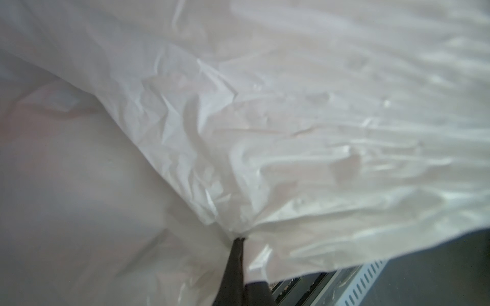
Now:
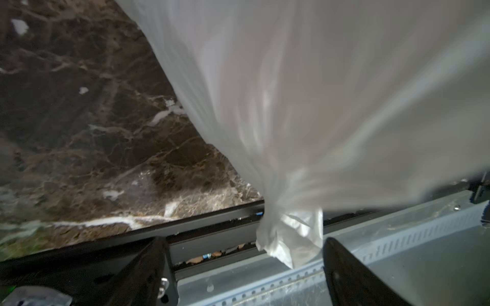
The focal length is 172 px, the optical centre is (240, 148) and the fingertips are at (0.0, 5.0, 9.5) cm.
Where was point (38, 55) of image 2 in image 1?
out of view
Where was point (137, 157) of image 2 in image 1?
out of view
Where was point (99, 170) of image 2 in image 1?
out of view
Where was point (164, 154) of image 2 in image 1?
out of view
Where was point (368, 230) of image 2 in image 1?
[326, 297]
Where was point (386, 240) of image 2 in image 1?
[345, 297]
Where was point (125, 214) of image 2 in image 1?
out of view
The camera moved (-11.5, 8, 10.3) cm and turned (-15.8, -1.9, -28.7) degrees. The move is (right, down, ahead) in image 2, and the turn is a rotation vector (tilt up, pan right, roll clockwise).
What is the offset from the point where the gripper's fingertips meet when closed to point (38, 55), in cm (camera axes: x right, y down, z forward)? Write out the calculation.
In image 1: out of view, so can't triangulate
Estimated depth ≈ 9.4 cm
Right of the camera ≈ -11.1 cm
Down from the camera ≈ -4.8 cm
From the fingertips = (right, down, depth) - fingertips = (-11.1, -4.8, 9.4) - (0.0, 5.0, 9.5) = (-11.1, -9.8, -0.1) cm
Is that point where the fingertips would close? no
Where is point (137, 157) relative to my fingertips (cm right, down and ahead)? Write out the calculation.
In image 1: out of view, so can't triangulate
Estimated depth ≈ 12.2 cm
Right of the camera = (x - centre x) · depth / focal length = (137 - 240) · 12.2 / 172 = -7.3 cm
Down from the camera = (y - centre y) · depth / focal length = (157 - 148) · 12.2 / 172 = 0.6 cm
From the fingertips = (right, down, depth) - fingertips = (-7.3, 0.6, 12.2) - (0.0, 5.0, 9.5) = (-7.3, -4.4, 2.7) cm
Is that point where the fingertips would close? no
